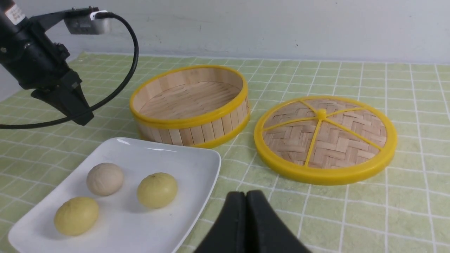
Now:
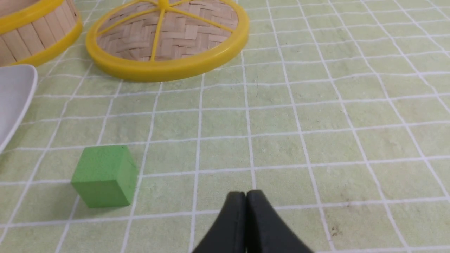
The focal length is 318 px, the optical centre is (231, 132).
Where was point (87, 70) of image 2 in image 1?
[252, 159]
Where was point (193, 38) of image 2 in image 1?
[344, 151]
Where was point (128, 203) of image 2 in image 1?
out of view
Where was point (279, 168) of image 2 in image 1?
out of view
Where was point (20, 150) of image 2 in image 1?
[204, 221]
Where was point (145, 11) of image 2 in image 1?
[305, 118]
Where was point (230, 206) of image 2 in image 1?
on the gripper
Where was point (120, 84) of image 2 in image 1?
[277, 178]
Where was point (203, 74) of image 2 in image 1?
[347, 185]
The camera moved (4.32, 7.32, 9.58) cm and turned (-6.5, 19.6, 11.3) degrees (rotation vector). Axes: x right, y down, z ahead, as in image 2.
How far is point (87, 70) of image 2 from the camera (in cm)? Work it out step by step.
Match in image 1: (252, 159)
Lens distortion: small
With the camera's turn undone = (252, 159) rotated by (6.5, -19.6, -11.3) degrees = (143, 129)
Parallax in y = 129 - 70 = 59 px
Pixels from centre = 129 - 132 = -3 px
Depth = (focal length × move down - pixels from centre × move ahead) / parallax = (318 × 7.32 - (-3) × 9.58) / 59 = (2327.76 - (-28.74)) / 59 = 2356.5 / 59 = 39.9 cm
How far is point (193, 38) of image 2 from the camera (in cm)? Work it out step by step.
Match in image 1: (344, 151)
Lens distortion: small
With the camera's turn undone = (344, 151) rotated by (6.5, -19.6, -11.3) degrees = (229, 104)
Parallax in y = 104 - 38 = 66 px
Pixels from centre = 104 - 132 = -28 px
Depth = (focal length × move down - pixels from centre × move ahead) / parallax = (318 × 7.32 - (-28) × 9.58) / 66 = (2327.76 - (-268.24)) / 66 = 2596 / 66 = 39.3 cm
